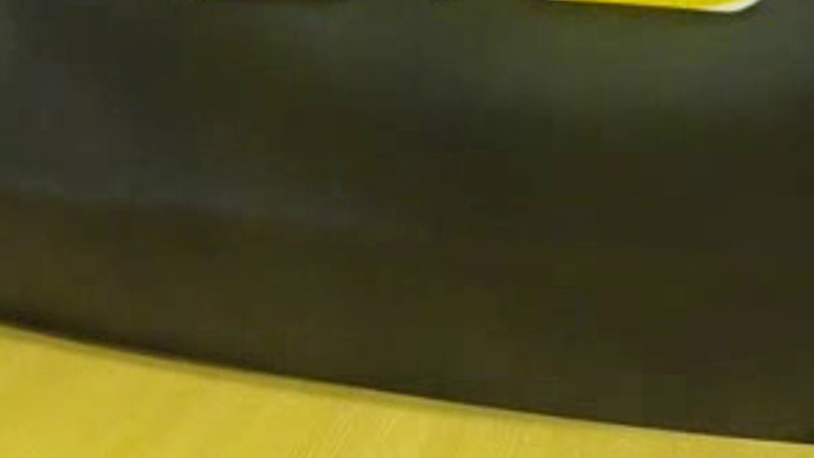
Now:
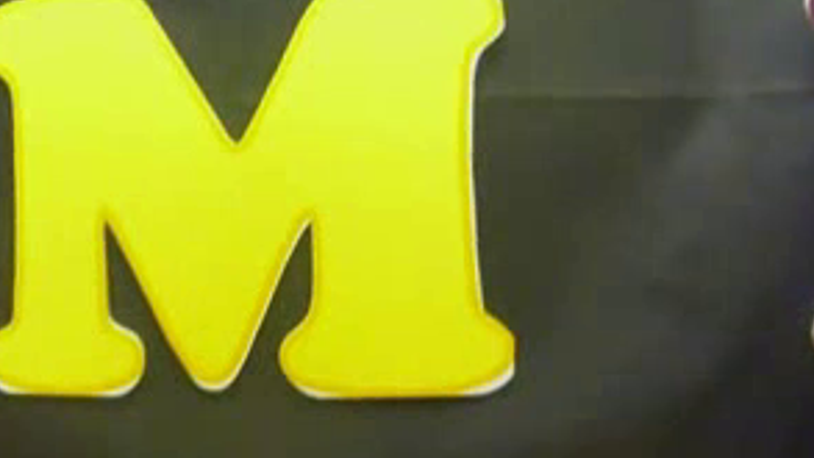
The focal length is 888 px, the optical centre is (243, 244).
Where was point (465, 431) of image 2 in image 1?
[707, 57]
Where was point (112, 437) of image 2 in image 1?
[320, 45]
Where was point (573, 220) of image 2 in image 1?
out of view
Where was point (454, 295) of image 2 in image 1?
out of view
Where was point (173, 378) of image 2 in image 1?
out of view
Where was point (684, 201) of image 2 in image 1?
out of view
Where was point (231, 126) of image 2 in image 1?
out of view
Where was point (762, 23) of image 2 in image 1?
out of view
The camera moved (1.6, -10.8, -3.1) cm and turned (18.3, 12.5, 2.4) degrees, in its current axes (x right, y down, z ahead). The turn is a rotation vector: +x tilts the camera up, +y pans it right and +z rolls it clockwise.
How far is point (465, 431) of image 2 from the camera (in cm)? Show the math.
In image 1: (707, 57)
Lens distortion: too large to triangulate
Depth by eye ~ 53.7 cm
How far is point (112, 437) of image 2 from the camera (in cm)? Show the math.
In image 1: (320, 45)
Lens distortion: too large to triangulate
Depth by eye ~ 57.4 cm
